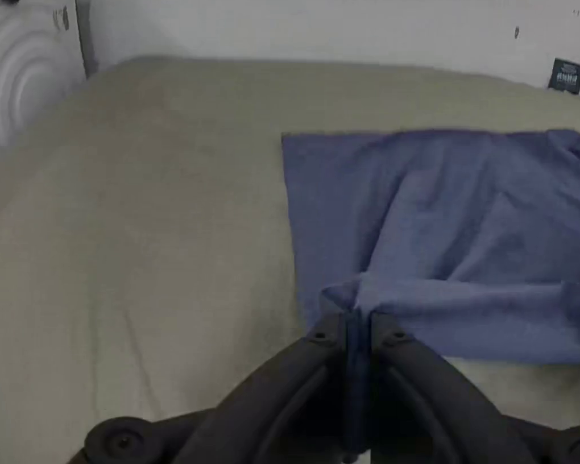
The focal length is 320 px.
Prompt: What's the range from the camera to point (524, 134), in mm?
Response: 467 millimetres

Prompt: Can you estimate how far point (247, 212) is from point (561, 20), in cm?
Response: 136.8 centimetres

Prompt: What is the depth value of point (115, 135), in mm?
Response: 518 millimetres

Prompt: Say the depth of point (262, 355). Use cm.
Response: 24.6 centimetres

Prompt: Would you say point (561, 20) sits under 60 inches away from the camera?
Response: yep

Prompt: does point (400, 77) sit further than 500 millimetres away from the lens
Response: yep

